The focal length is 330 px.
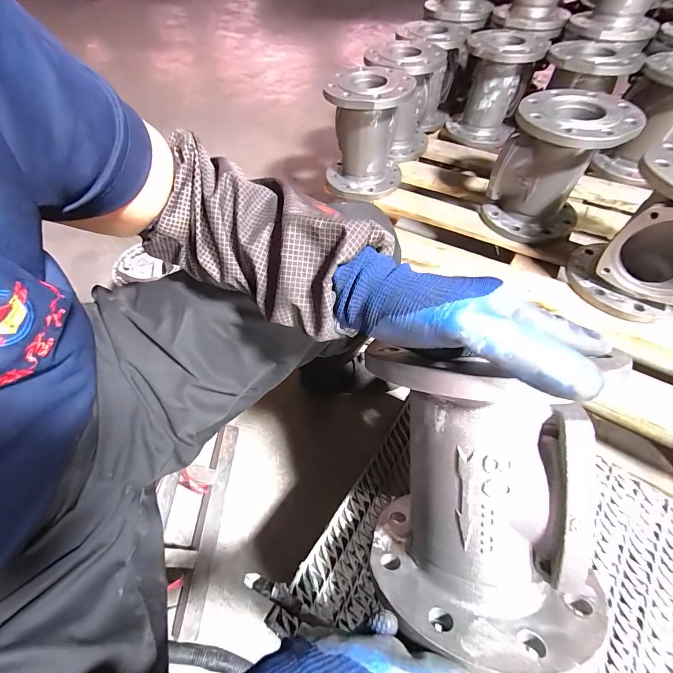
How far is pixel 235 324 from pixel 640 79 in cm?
100.2

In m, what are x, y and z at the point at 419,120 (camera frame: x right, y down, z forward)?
(0.225, -0.594, 0.900)

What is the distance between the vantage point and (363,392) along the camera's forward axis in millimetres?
727

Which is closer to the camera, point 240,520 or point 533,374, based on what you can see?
point 533,374

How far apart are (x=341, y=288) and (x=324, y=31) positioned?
2470 millimetres

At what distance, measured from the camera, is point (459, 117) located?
1028 mm

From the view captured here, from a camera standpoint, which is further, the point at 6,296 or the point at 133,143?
the point at 133,143

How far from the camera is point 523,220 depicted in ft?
2.369

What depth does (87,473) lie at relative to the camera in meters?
0.267

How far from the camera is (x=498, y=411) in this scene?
247 millimetres

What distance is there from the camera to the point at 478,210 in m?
0.785

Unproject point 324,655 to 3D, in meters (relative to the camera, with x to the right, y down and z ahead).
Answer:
(-0.008, 0.200, 0.215)

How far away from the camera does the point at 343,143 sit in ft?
2.683

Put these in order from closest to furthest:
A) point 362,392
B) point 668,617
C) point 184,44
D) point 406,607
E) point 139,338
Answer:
point 406,607 → point 139,338 → point 668,617 → point 362,392 → point 184,44

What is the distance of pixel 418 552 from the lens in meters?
0.312

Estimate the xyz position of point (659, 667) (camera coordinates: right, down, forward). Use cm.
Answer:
(31.7, 32.5, 35.3)

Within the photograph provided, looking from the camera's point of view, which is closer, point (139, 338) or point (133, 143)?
point (133, 143)

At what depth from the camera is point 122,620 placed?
0.919 ft

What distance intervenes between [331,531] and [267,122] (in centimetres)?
172.2

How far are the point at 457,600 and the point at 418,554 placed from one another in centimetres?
4.2

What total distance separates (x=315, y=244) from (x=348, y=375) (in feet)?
1.415

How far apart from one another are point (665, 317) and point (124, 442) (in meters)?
0.808

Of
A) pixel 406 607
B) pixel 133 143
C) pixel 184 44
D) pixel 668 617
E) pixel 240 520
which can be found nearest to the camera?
pixel 133 143
